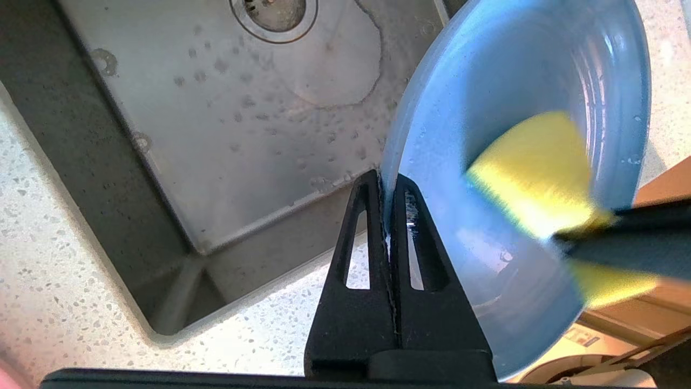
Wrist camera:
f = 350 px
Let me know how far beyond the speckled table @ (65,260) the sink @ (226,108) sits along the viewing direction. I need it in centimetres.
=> Approx. 21.1 centimetres
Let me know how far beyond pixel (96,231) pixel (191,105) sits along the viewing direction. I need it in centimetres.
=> Approx. 18.6 centimetres
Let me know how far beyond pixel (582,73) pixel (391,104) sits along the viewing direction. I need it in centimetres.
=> Approx. 32.1 centimetres
